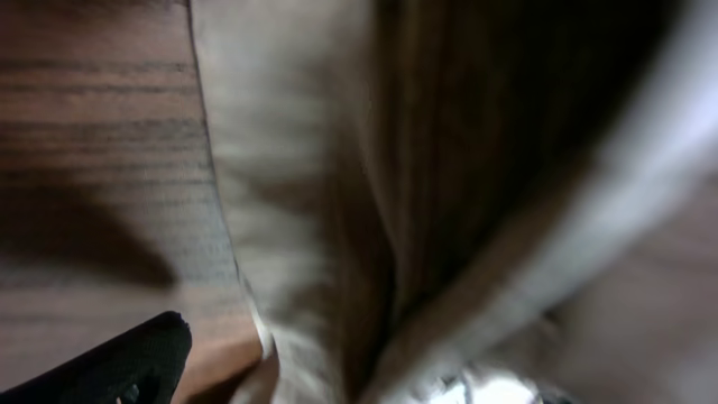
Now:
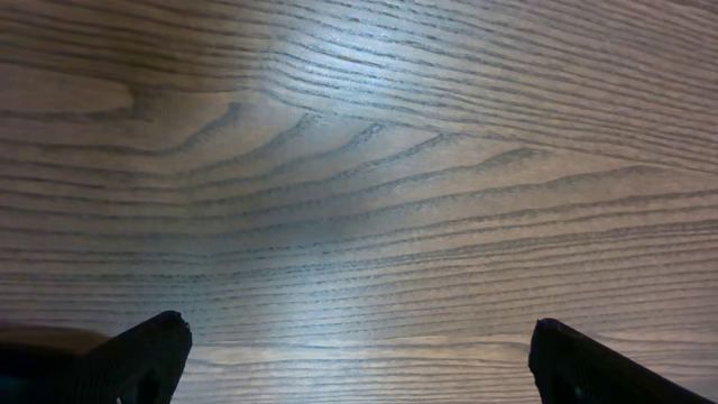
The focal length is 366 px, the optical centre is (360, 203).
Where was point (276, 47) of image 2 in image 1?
out of view
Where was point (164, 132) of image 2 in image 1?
out of view
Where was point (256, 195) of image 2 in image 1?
out of view
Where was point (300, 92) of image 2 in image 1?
out of view
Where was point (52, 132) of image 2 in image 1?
out of view
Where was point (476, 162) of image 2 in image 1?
out of view
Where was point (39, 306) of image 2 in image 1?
out of view
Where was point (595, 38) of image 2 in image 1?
out of view
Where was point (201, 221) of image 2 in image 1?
out of view
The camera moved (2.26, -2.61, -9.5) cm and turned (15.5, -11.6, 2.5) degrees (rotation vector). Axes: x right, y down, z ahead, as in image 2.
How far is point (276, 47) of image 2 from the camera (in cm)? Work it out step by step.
Match in image 1: out of view, so can't triangulate
Depth by eye ≈ 14.5 cm
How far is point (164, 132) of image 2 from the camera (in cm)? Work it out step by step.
Match in image 1: out of view, so can't triangulate
Depth by eye ≈ 14.5 cm
